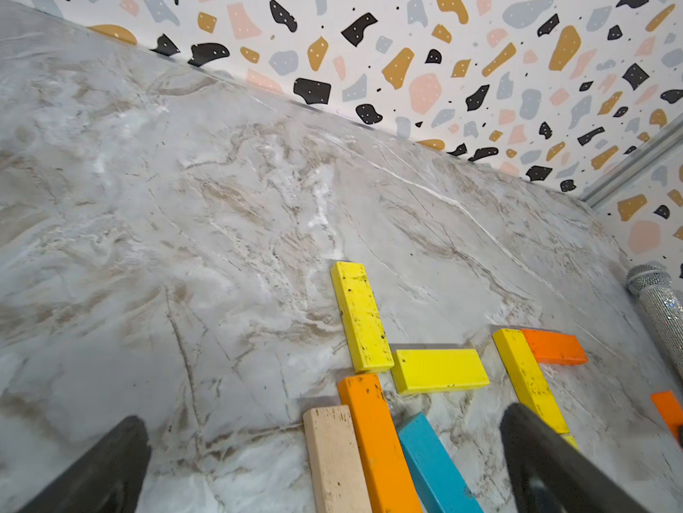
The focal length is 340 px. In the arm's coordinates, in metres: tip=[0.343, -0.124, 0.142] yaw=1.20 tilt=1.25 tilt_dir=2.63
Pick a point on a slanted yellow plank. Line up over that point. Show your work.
Slanted yellow plank: pixel (531, 386)
Spot straight below the gripper: (215, 502)
Error right in the picture ≈ 0.265 m
Error up in the picture ≈ 0.091 m
Picture right, in the arm's axes = (cos(yaw), sin(yaw)) = (cos(1.20), sin(1.20)) = (0.362, 0.932)
Picture up, in the arm's axes = (-sin(yaw), cos(yaw)) = (-0.932, 0.362)
Move = error right × picture right + error up × picture up = 0.265 × (0.362, 0.932) + 0.091 × (-0.932, 0.362) = (0.011, 0.280) m
Target = tip + move = (0.343, -0.124) + (0.011, 0.280) = (0.354, 0.156) m
Length of the move = √(0.011² + 0.280²) = 0.280 m
Lined up to begin with (within 0.02 m)? 0.280 ≥ 0.02, so no
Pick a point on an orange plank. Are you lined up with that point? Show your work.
Orange plank: pixel (396, 508)
Spot straight below the gripper: (215, 502)
Error right in the picture ≈ 0.106 m
Error up in the picture ≈ 0.001 m
Picture right, in the arm's axes = (cos(yaw), sin(yaw)) = (cos(1.20), sin(1.20)) = (0.362, 0.932)
Picture up, in the arm's axes = (-sin(yaw), cos(yaw)) = (-0.932, 0.362)
Move = error right × picture right + error up × picture up = 0.106 × (0.362, 0.932) + 0.001 × (-0.932, 0.362) = (0.037, 0.099) m
Target = tip + move = (0.343, -0.124) + (0.037, 0.099) = (0.380, -0.025) m
Length of the move = √(0.037² + 0.099²) = 0.106 m
Lined up (within 0.02 m)? 0.106 ≥ 0.02, so no
